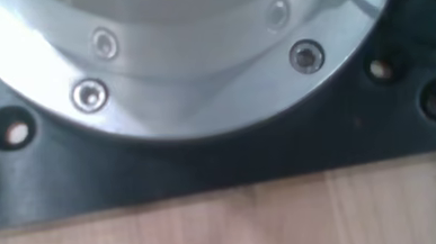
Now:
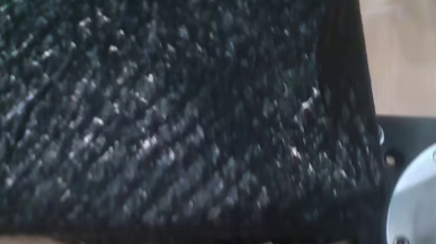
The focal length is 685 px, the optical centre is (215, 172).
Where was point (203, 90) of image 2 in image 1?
out of view
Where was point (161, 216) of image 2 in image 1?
out of view
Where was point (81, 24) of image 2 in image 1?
out of view
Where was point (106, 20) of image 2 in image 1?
out of view
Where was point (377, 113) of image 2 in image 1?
out of view
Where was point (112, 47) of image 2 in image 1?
out of view
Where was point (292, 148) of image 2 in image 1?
out of view
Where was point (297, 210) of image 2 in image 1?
out of view
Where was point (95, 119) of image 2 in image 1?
out of view
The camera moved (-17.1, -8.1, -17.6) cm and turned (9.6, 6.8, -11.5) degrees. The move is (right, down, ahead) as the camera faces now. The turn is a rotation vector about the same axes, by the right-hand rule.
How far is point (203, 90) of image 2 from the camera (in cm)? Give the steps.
Match in image 1: out of view, so can't triangulate
Depth ≈ 27.6 cm
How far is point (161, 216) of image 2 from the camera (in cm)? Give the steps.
Match in image 1: out of view, so can't triangulate
Depth ≈ 25.7 cm
